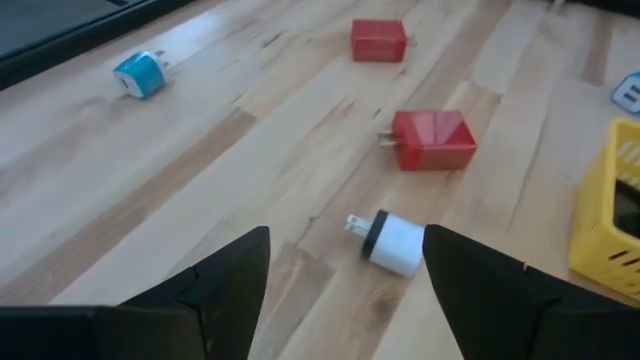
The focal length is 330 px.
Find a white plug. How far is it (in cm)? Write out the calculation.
Location: (392, 235)
Opposite edges: (375, 262), (394, 215)
Size in the image = sqrt((394 - 375)^2 + (262 - 215)^2) = 51 px
Real size ≈ 3.2 cm
Depth = focal length * real size / size in the image = 330 * 3.2 / 51 = 20.7 cm
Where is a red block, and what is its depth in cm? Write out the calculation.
Location: (378, 36)
Opposite edges: (351, 40), (407, 40)
Size in the image = 407 - 351 = 56 px
Real size ≈ 6.0 cm
Depth = focal length * real size / size in the image = 330 * 6.0 / 56 = 35.4 cm
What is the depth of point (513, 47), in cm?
39.9
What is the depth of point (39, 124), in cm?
28.7
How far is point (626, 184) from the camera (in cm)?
24.1
